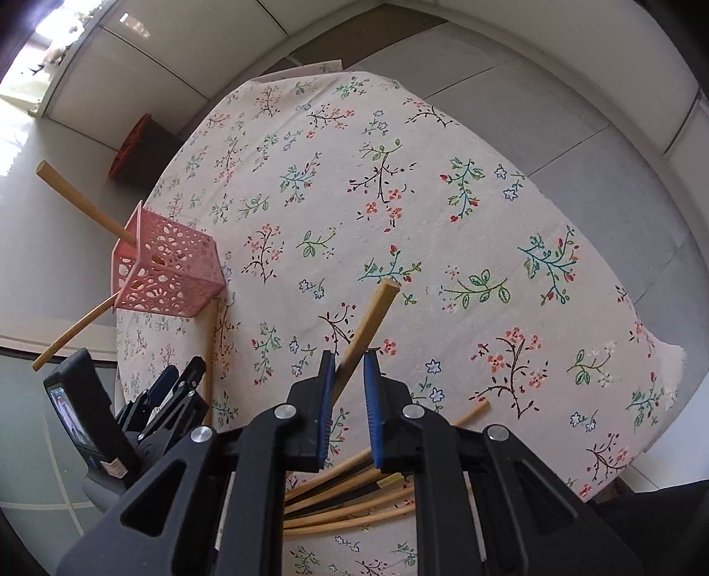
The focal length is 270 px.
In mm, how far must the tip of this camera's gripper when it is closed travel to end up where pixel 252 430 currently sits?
70

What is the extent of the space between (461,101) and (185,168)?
560 millimetres

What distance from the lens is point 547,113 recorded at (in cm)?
36.9

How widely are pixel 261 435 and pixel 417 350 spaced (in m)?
0.125

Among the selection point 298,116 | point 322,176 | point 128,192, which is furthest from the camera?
point 128,192

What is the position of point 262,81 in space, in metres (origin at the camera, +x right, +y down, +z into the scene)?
(-0.145, -0.349, 0.333)

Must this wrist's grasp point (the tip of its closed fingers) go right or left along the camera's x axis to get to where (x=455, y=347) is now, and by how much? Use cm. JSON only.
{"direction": "right", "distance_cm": 6.4}

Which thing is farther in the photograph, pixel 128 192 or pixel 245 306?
pixel 128 192

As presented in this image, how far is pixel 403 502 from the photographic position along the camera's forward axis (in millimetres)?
149

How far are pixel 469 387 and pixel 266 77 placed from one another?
0.504 meters

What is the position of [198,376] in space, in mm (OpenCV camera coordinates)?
(-141, 77, 218)

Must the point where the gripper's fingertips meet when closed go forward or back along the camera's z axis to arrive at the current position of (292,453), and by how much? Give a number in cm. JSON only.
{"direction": "back", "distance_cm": 6.7}

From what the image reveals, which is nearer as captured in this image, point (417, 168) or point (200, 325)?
point (417, 168)

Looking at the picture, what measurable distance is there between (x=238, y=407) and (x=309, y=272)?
141 millimetres

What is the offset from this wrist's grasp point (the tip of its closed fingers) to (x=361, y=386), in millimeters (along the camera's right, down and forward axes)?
(7, 27, 49)

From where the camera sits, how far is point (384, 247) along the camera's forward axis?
0.621 feet

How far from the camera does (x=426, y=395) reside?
0.526 ft

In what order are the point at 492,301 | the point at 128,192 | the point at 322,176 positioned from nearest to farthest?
the point at 492,301
the point at 322,176
the point at 128,192

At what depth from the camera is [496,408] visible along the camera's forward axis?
0.460ft

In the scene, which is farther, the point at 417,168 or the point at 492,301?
the point at 417,168

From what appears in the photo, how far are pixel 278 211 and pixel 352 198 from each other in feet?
0.244

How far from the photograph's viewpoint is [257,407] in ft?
0.698

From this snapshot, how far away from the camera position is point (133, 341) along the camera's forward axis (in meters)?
0.344

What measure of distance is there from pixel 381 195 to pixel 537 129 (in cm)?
47.3

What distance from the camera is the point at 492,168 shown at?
16.4cm

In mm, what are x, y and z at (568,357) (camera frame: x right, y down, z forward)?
(135, 40, 126)

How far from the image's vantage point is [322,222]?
215 mm
